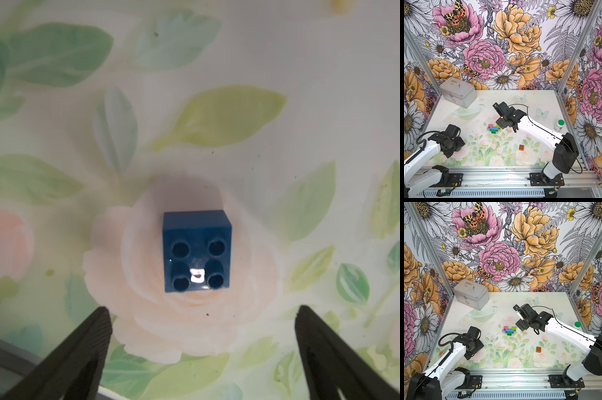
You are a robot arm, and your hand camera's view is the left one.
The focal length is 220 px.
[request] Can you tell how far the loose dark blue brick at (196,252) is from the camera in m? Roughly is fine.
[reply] Around 0.11 meters
